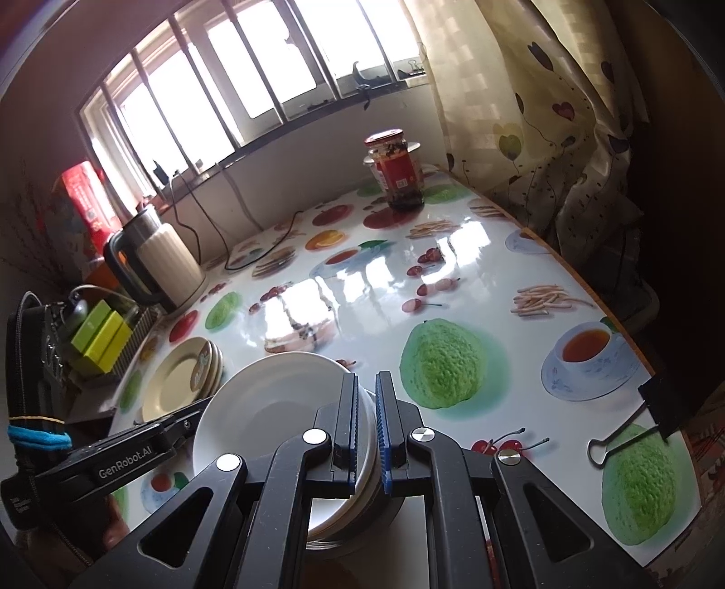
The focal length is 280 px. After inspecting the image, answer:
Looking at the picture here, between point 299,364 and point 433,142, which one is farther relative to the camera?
point 433,142

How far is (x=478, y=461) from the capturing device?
69 mm

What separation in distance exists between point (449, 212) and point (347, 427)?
1.278 ft

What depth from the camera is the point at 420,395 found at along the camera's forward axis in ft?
0.687

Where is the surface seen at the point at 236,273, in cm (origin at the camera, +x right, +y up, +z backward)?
(-26.3, 7.3, -54.0)

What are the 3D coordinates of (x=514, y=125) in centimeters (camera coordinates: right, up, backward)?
(27.0, 32.4, -36.2)

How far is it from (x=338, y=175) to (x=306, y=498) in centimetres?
68.0

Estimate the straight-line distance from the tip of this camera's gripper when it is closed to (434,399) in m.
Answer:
0.098

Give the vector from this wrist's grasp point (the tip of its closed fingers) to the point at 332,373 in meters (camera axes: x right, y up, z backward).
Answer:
(-0.017, 0.002, -0.015)

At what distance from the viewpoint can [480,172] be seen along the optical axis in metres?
0.487

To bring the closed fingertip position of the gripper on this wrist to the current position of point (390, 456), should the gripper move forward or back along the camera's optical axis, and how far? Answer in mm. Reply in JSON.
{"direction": "back", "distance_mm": 57}

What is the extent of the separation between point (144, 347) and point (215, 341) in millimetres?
292

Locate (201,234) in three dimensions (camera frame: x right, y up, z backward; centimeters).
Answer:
(-45.1, 20.8, -67.3)

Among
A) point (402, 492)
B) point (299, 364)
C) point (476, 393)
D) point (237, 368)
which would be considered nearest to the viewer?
point (402, 492)

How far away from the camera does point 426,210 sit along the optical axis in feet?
1.404

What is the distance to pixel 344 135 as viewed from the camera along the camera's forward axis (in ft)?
1.860

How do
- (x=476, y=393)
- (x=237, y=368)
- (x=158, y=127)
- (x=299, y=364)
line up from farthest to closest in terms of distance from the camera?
(x=158, y=127) > (x=237, y=368) > (x=476, y=393) > (x=299, y=364)

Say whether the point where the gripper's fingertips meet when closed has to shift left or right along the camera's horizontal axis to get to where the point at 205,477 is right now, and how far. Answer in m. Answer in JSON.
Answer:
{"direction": "left", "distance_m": 0.043}

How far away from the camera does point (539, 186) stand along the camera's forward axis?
0.414 m

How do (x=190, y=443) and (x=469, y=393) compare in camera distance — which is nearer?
(x=469, y=393)

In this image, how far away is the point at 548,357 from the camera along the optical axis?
18.3 centimetres

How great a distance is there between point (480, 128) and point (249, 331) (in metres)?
0.543

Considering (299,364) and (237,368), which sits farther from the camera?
(237,368)

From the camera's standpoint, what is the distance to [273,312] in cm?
37.3

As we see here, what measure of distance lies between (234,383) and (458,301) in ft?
0.692

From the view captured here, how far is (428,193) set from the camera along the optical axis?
0.478 meters

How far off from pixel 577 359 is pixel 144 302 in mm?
655
